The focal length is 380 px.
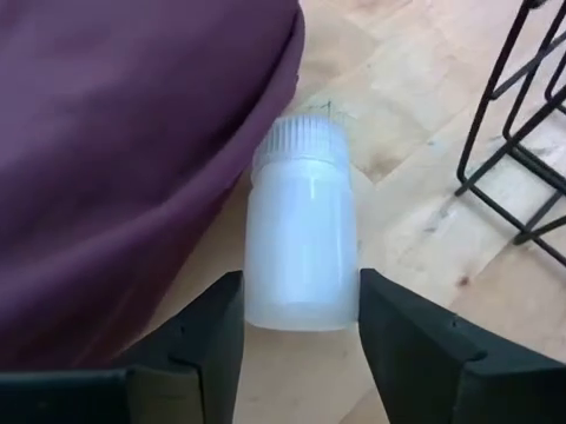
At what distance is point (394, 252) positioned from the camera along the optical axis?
139 mm

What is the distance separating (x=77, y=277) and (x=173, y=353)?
0.03 m

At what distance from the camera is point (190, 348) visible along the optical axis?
2.45 inches

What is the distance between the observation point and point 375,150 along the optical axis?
0.15 m

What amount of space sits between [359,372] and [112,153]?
9.8 cm

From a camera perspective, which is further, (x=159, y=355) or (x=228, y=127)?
(x=228, y=127)

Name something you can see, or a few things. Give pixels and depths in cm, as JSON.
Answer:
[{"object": "white bottle", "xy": [296, 236], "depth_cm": 10.4}]

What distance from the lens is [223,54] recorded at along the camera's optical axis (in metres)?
0.10

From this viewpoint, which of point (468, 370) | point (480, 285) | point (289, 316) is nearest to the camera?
point (468, 370)

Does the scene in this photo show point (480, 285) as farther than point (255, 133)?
Yes

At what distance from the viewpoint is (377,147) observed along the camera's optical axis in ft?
0.51

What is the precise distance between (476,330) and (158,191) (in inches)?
2.94

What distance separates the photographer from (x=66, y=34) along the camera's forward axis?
0.09m

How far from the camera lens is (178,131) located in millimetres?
94

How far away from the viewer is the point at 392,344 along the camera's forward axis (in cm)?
8.2

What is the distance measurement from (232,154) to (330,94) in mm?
81

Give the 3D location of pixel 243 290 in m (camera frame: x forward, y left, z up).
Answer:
(0.096, 0.010, -0.020)

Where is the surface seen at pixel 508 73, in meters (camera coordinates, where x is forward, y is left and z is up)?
(0.173, -0.100, 0.062)
